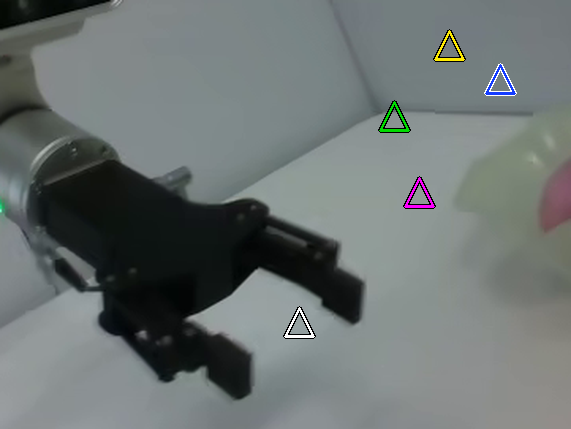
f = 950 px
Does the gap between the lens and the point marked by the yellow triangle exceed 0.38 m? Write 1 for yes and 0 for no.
1

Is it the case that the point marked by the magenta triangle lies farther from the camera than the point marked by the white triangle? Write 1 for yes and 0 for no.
1

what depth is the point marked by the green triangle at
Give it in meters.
Approx. 0.975 m

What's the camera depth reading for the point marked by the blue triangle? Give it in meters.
Approx. 0.812 m

